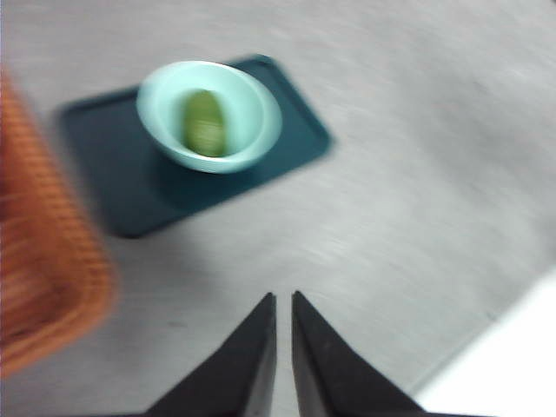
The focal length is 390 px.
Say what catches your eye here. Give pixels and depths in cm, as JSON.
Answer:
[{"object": "bowl", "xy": [252, 122], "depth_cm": 42.1}, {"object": "avocado", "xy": [205, 123], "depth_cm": 38.2}]

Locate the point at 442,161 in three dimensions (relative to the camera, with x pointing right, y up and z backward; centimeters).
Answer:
(20.4, 6.2, -51.1)

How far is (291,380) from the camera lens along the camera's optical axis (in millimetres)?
339

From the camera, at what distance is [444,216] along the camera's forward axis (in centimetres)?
46.7

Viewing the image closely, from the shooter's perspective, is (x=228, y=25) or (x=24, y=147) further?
(x=228, y=25)

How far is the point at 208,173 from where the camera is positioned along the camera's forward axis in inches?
16.39

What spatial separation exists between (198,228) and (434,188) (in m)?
0.29

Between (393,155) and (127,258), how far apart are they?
0.33 meters

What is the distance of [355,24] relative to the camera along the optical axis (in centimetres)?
60.6

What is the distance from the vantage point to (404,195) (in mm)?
468

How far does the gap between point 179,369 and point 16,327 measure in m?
0.13

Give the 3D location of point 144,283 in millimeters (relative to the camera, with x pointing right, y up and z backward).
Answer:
(-123, -66, -349)

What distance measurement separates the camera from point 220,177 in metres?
0.42

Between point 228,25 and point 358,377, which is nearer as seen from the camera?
point 358,377

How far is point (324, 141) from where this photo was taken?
475 mm

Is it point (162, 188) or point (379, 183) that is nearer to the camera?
point (162, 188)

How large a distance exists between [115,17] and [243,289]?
38.0cm

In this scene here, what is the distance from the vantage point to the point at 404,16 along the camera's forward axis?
2.124 feet
